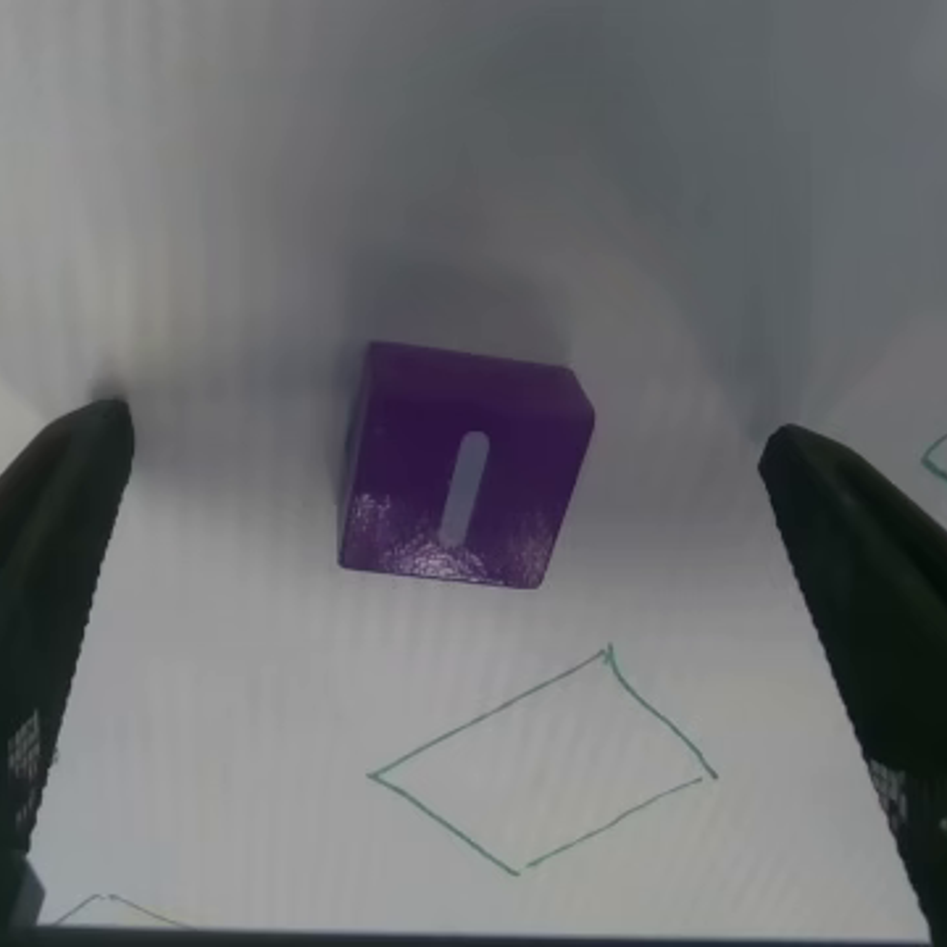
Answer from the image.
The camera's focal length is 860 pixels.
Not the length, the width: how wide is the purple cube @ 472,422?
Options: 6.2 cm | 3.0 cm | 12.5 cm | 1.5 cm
3.0 cm
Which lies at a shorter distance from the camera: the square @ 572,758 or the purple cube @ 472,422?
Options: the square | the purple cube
the purple cube
